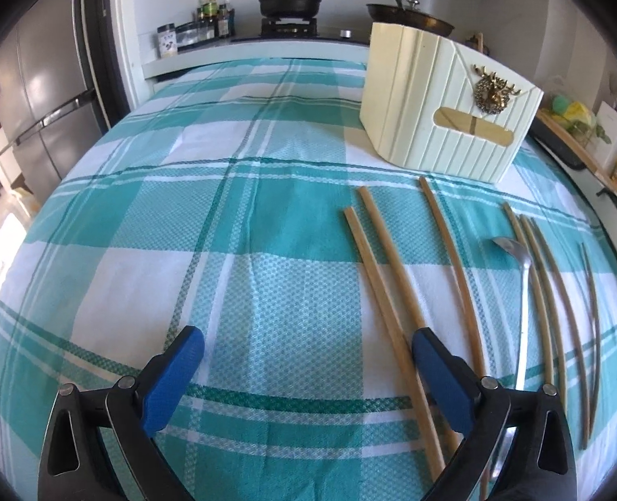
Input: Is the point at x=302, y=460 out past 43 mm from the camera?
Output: yes
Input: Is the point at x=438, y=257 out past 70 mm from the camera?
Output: yes
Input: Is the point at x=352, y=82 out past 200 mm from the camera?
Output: yes
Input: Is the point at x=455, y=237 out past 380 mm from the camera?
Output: no
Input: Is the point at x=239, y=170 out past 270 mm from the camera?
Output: no
